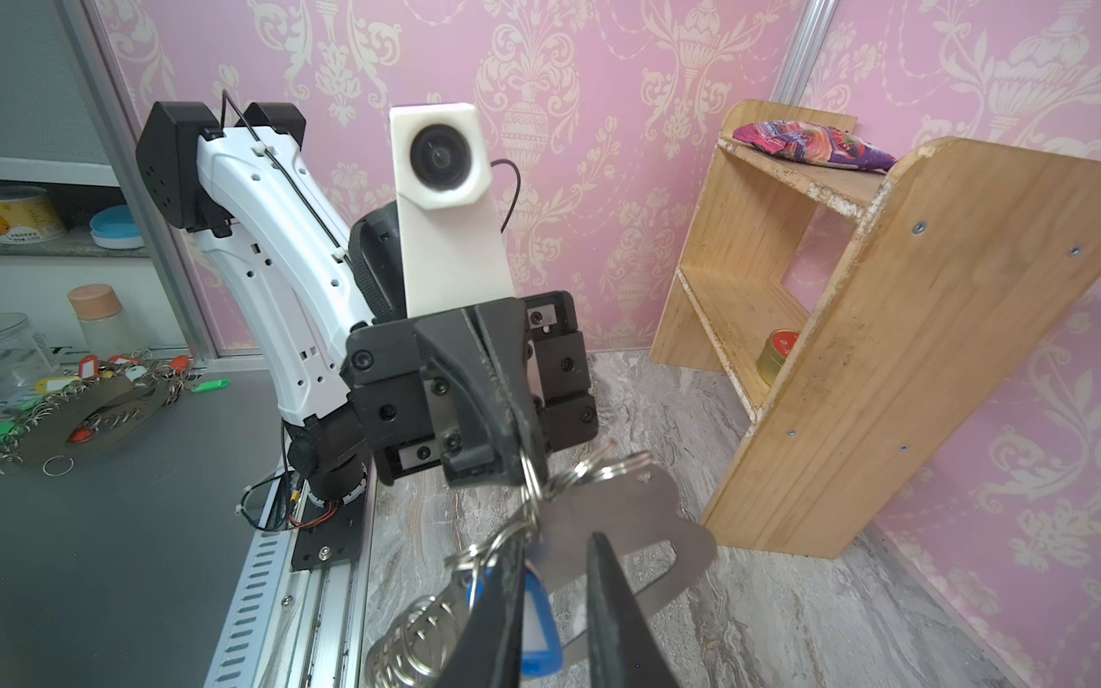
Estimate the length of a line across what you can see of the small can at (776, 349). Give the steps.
Physical size: about 6.7 cm
Edge pixels: (762, 376), (787, 329)
Size in pixels = sqrt((787 - 762)^2 + (376 - 329)^2) = 53 px
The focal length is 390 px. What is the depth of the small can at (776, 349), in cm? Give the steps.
Distance from the camera = focal length * physical size / size in pixels = 390 * 6.7 / 53 = 49.3 cm
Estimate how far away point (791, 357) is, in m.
0.377
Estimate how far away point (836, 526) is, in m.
0.497
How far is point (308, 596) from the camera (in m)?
0.418
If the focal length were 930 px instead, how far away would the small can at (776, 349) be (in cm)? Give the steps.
Distance from the camera = focal length * physical size / size in pixels = 930 * 6.7 / 53 = 117.6 cm
